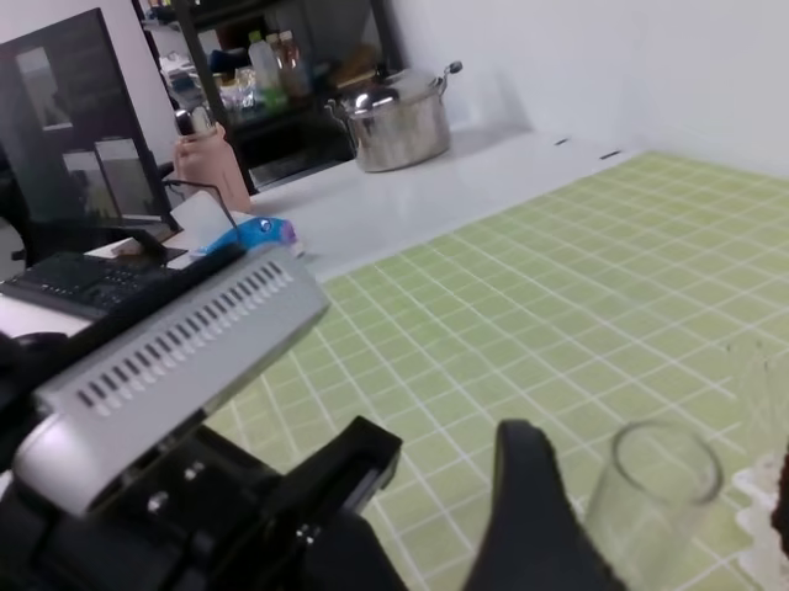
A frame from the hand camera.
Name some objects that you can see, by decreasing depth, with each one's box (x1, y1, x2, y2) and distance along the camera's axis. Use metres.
1. black shelf: [250, 134, 354, 190]; 2.346 m
2. clear plastic bottle: [277, 31, 312, 98]; 1.921 m
3. clear plastic bottle: [249, 31, 287, 110]; 1.879 m
4. clear plastic bottle: [265, 33, 282, 70]; 1.868 m
5. black shelf: [228, 97, 318, 139]; 1.850 m
6. stainless steel pot: [327, 62, 462, 172]; 1.387 m
7. pink tumbler: [174, 107, 251, 213]; 1.373 m
8. black keyboard: [0, 252, 178, 320]; 1.267 m
9. black computer monitor: [0, 9, 174, 235]; 1.207 m
10. blue tissue pack: [195, 217, 303, 256]; 1.109 m
11. white lace doily: [732, 460, 789, 591]; 0.409 m

